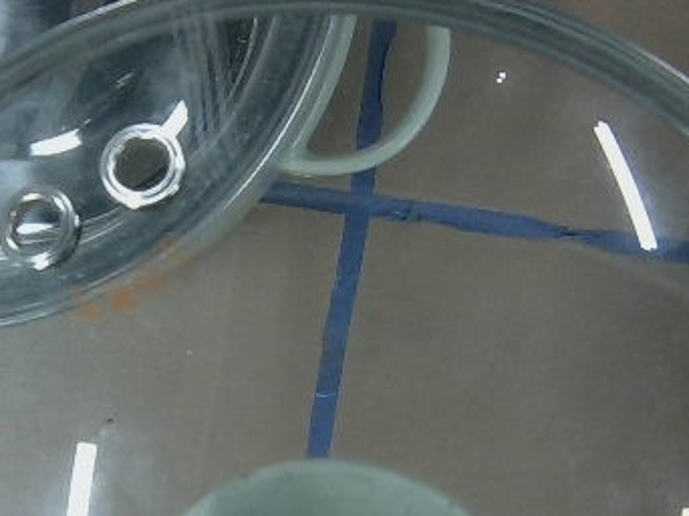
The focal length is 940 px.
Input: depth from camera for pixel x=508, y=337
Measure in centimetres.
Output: Depth: 41.4 centimetres.
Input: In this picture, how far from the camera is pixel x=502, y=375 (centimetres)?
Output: 41.5 centimetres or so.
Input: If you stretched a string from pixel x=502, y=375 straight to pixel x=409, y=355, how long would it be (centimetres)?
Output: That's roughly 4.2 centimetres.
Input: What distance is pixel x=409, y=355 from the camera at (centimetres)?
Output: 41.1 centimetres.
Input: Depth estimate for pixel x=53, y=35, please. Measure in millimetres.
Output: I'd say 179 millimetres.
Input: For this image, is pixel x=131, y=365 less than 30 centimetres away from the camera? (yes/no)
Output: No
